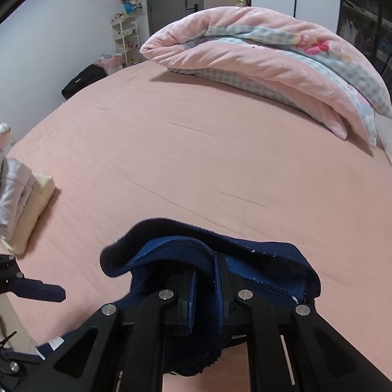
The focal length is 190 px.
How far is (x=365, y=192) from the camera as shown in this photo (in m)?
0.30

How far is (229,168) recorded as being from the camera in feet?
1.15

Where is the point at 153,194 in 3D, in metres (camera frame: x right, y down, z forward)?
(-0.075, -0.004, 0.323)

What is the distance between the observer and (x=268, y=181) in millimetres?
328

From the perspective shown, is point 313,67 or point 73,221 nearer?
point 73,221

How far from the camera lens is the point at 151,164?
37.0 centimetres

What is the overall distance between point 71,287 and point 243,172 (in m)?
0.37

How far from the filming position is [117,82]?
30.99 inches

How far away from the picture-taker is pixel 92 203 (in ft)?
1.04

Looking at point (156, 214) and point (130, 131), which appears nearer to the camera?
point (156, 214)

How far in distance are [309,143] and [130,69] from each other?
1.16 metres

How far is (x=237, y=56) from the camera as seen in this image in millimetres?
458

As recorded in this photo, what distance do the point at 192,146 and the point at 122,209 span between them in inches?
7.91

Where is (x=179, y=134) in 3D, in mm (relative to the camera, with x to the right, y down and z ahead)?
(-42, -150, 434)

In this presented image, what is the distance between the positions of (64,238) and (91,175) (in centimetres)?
15.3

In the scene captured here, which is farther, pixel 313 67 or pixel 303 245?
pixel 313 67

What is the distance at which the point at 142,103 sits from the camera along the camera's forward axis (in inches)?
22.69

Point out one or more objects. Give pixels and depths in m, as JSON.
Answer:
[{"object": "folded pink quilt", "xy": [268, 60], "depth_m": 0.416}, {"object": "broad pink bed sheet", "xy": [208, 156], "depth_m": 0.375}]
